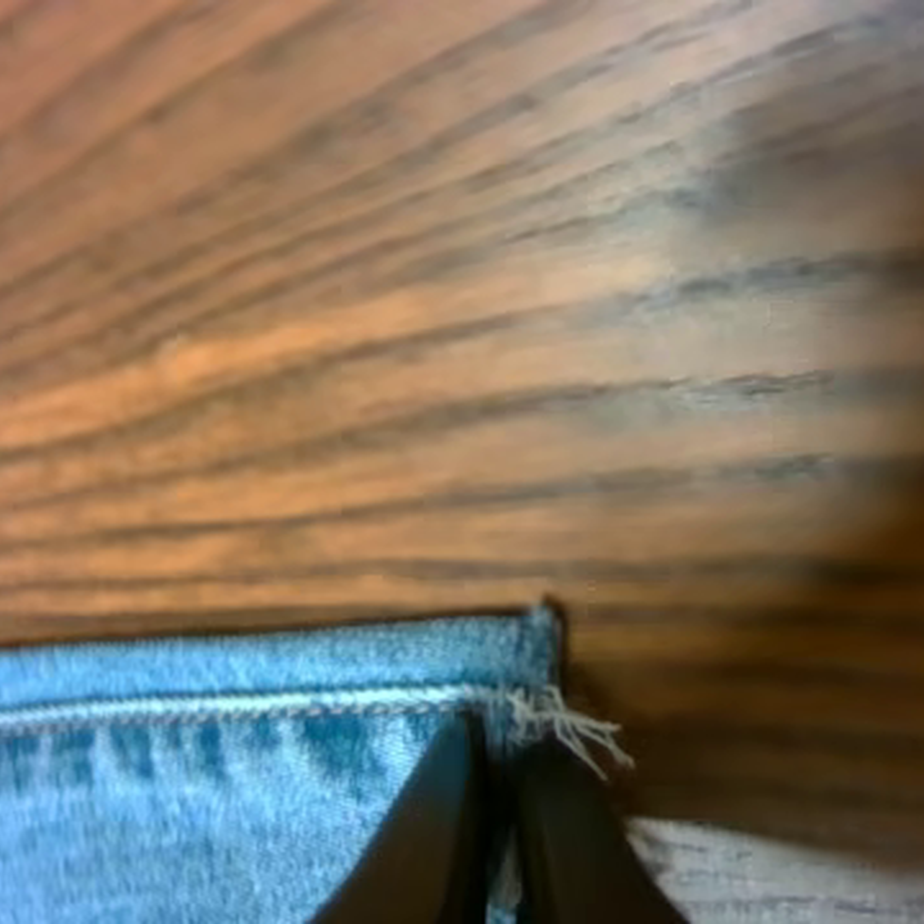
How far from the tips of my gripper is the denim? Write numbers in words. Two inches.
